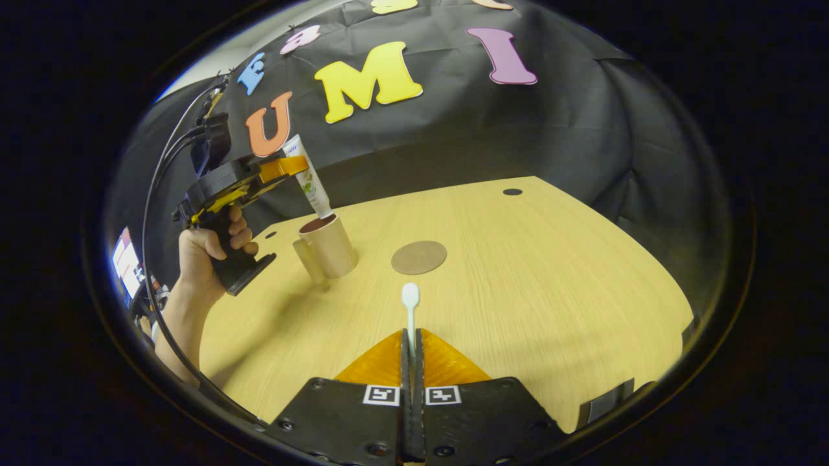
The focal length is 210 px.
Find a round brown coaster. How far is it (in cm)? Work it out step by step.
Pixel: (418, 257)
Edges: (391, 264), (446, 250)
Span in pixels = √((446 - 391)² + (264 - 250)²) = 57 px
Real span ≈ 9.0 cm
Distance from the camera = focal length · real span / span in pixels = 210 · 9.0 / 57 = 33.2 cm
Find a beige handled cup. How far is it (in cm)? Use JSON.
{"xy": [326, 253], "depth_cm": 29.5}
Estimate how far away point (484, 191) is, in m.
0.54
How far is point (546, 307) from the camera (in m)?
0.18
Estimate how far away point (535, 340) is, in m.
0.15
